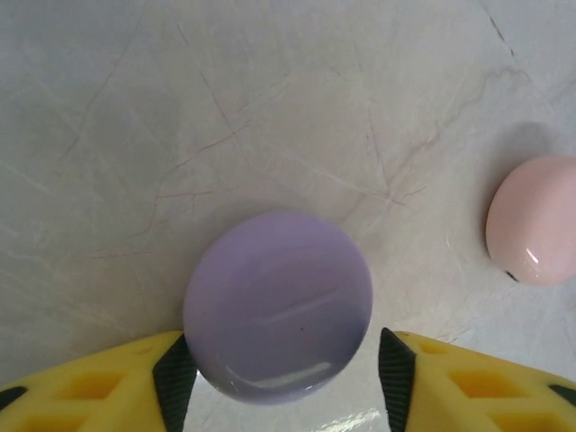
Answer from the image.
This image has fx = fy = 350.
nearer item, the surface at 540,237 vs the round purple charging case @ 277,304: round purple charging case @ 277,304
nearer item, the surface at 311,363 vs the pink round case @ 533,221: surface at 311,363
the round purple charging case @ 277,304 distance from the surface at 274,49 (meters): 0.063
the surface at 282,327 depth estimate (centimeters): 8.0
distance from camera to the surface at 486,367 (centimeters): 6.7
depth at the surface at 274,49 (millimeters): 89
